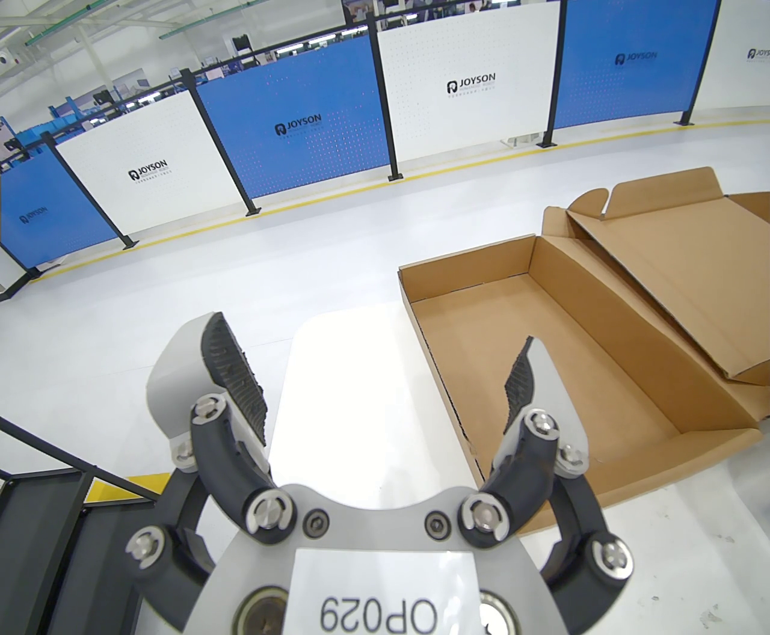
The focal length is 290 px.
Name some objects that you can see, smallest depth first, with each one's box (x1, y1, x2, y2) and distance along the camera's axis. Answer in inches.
- open cardboard box: [399, 207, 770, 506]; 10.8 in
- black metal frame: [366, 12, 403, 182]; 71.4 in
- black metal frame: [180, 68, 262, 216]; 79.8 in
- white partition panel: [379, 2, 559, 161]; 83.8 in
- blue partition panel: [198, 37, 389, 198]; 88.4 in
- white partition panel: [58, 93, 242, 234]; 90.7 in
- black metal frame: [537, 0, 569, 149]; 96.4 in

